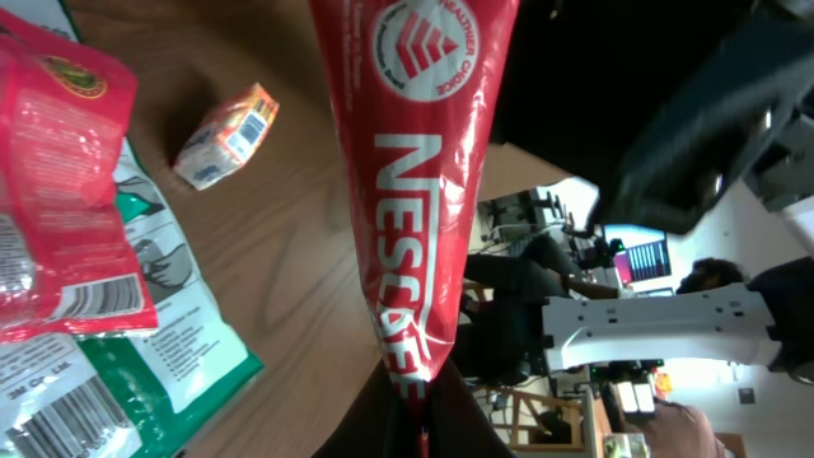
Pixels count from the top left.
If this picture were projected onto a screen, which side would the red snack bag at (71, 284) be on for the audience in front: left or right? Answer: Left
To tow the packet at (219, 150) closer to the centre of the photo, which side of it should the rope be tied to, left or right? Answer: Right
